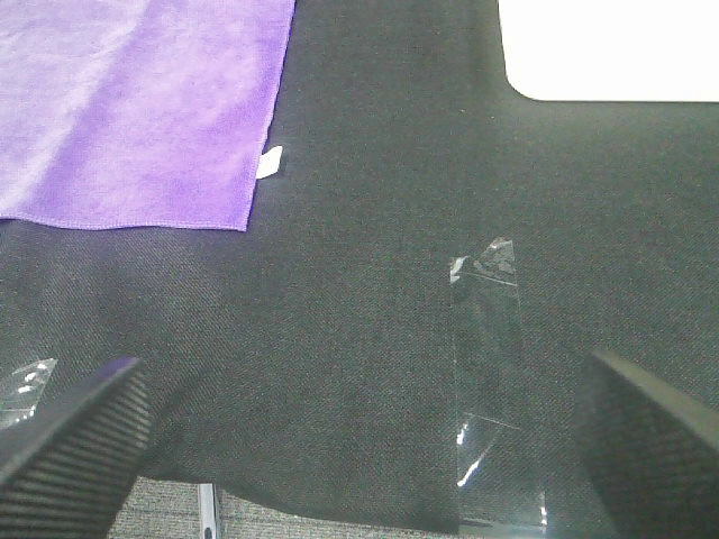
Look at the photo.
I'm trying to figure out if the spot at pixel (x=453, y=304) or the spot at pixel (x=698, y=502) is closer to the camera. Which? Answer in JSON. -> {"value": "spot at pixel (x=698, y=502)"}
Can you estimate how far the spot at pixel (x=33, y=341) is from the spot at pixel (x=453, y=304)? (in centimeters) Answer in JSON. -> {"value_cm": 27}
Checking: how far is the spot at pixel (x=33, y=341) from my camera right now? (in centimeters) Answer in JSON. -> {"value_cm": 36}
